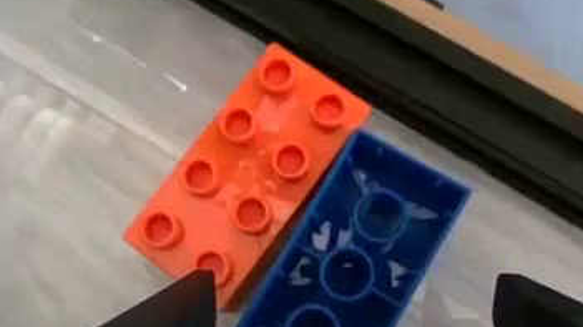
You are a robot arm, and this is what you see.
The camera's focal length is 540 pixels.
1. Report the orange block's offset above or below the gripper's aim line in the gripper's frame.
A correction of 1.4 cm up.
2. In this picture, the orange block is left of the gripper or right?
I'd say left.
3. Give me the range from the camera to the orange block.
Looks like 13.7 cm.
